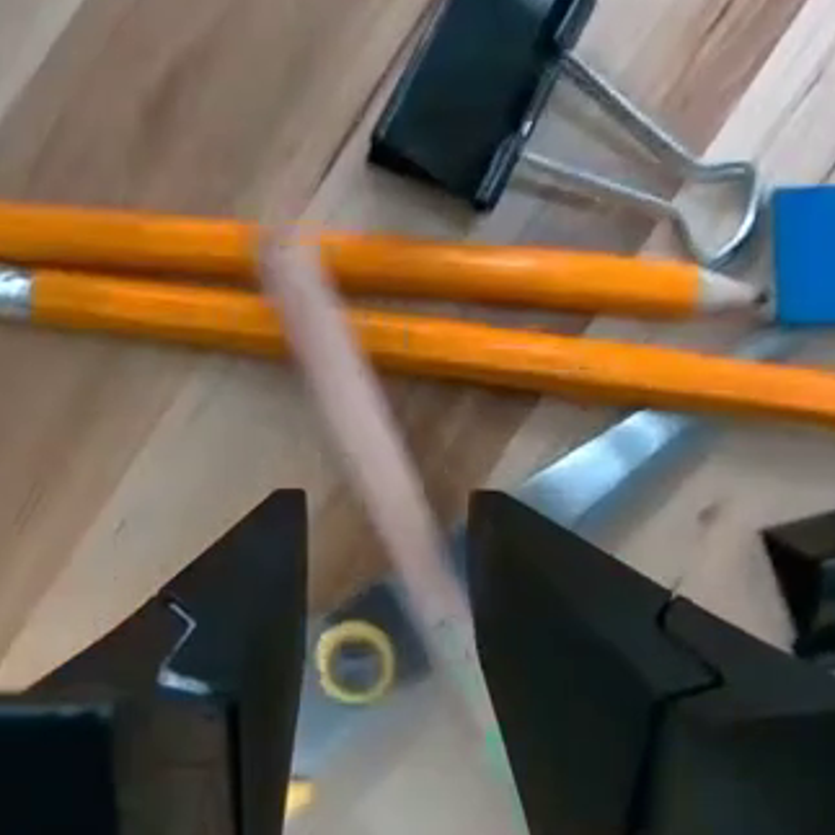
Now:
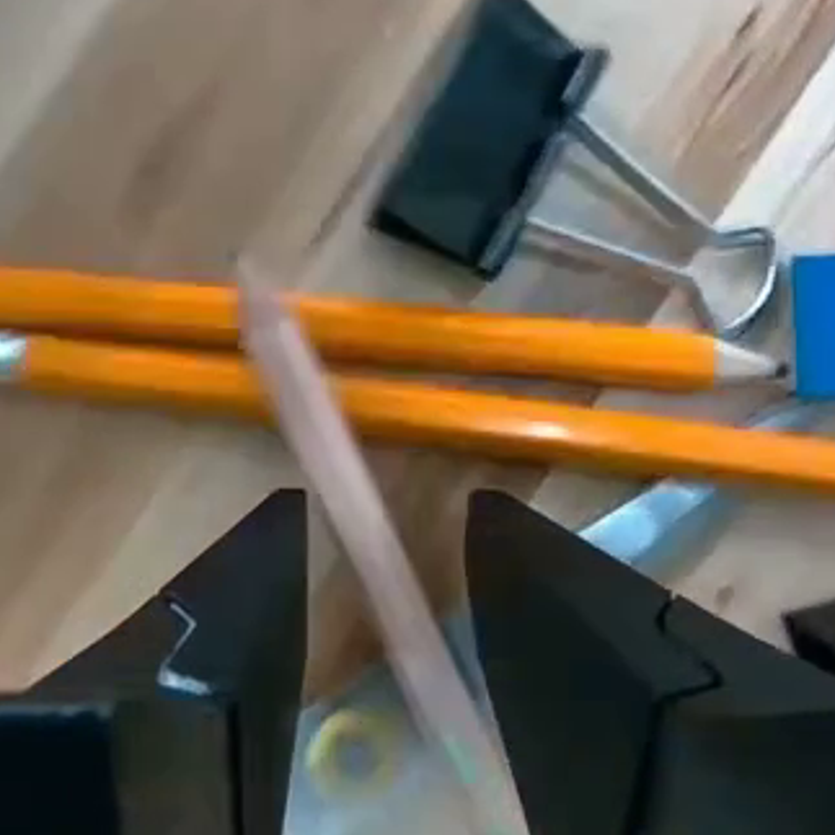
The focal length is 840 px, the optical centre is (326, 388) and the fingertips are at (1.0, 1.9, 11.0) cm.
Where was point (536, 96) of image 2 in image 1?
[528, 35]
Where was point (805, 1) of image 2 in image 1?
out of view
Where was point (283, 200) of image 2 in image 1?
[282, 139]
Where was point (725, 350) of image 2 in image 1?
[709, 279]
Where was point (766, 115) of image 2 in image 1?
[749, 54]
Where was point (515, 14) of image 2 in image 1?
out of view
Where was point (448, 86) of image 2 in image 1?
[443, 25]
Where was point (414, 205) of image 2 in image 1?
[413, 141]
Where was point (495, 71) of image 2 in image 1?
[488, 10]
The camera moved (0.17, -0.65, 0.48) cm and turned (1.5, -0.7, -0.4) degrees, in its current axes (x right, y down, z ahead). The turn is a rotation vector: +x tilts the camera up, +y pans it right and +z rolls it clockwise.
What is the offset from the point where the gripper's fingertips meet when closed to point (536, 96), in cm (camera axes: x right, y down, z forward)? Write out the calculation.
In image 1: (528, 35)
Lens distortion: small
Without the rotation = (528, 35) rotated by (-1.5, 0.7, 0.4) degrees = (539, 61)
Disparity in y = 61 - 96 = -35 px
Pixels from centre = 61 - 388 = -327 px
Depth = (focal length * move down - pixels from centre * move ahead) / disparity = (840 * (-0.65) - (-327) * 0.48) / (-35) = (-546 - (-156.96)) / (-35) = -389.04 / (-35) = 11.1 cm
Right of the camera = (x - centre x) * depth / focal length = (536 - 326) * 11.1 / 840 = 2.8 cm
Down from the camera = (y - centre y) * depth / focal length = (96 - 388) * 11.1 / 840 = -3.9 cm
Offset = (right, down, depth) - fingertips = (2.8, -3.9, 11.1) - (1.0, 1.9, 11.0) = (1.8, -5.8, 0.1) cm
Between the fingers? no
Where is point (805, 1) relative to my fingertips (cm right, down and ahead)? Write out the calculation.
In image 1: out of view, so can't triangulate
Depth by eye: about 11.3 cm
Right of the camera = (x - centre x) * depth / focal length = (805 - 326) * 11.3 / 840 = 6.4 cm
Down from the camera = (y - centre y) * depth / focal length = (1 - 388) * 11.3 / 840 = -5.2 cm
Offset = (right, down, depth) - fingertips = (6.4, -5.2, 11.3) - (1.0, 1.9, 11.0) = (5.4, -7.1, 0.3) cm
Between the fingers? no
